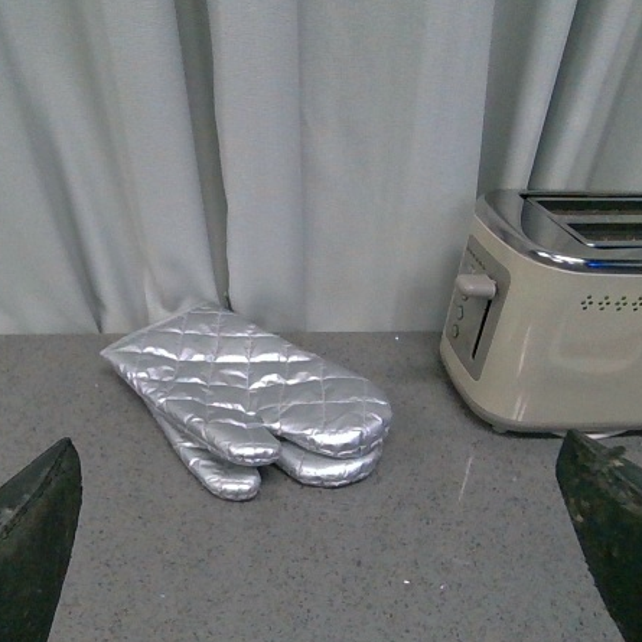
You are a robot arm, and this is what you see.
Prompt: whats the distance to the toaster from the gripper fingers
1: 436mm 2: 283mm
Response: 1

